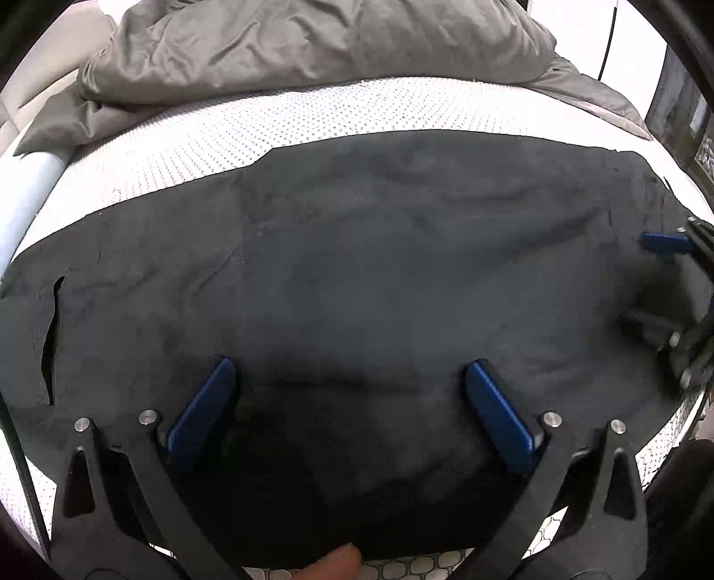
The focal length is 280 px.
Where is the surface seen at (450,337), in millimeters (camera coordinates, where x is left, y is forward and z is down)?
(-48, 126, 26)

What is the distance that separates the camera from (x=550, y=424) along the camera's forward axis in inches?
2.48

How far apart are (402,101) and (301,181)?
27.2cm

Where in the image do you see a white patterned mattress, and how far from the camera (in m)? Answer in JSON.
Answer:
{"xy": [277, 120], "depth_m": 0.296}

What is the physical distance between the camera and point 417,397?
4.44 inches

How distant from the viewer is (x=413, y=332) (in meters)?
0.128

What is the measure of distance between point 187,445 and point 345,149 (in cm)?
19.4

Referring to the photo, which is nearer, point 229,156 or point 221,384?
point 221,384

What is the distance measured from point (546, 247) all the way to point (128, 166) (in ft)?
1.596

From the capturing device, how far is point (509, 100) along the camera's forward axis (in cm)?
36.2

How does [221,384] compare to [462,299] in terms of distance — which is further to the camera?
[462,299]

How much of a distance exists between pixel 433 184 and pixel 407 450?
158 millimetres

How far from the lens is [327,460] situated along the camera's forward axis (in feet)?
0.324

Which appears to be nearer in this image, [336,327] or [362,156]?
[336,327]

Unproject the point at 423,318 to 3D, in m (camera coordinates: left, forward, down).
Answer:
(-0.036, 0.131, 0.016)

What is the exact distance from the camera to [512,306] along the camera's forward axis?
133 mm

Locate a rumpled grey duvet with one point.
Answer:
(312, 40)

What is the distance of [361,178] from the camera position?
173mm

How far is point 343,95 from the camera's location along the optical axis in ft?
1.108
